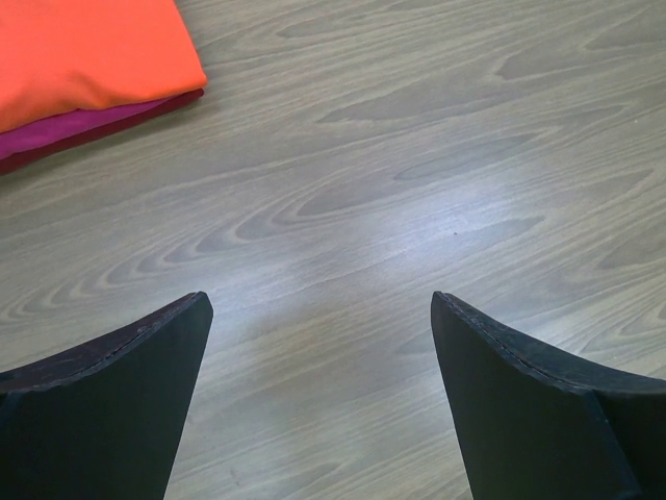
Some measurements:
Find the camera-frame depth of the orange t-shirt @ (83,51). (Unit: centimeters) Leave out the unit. 28.2
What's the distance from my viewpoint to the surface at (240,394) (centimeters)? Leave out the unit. 33.6
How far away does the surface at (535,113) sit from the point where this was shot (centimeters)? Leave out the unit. 40.5
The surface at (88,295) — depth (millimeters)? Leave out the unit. 333
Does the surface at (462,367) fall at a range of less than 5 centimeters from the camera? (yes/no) No.
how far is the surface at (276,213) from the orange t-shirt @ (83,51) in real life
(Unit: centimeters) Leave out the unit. 18.1
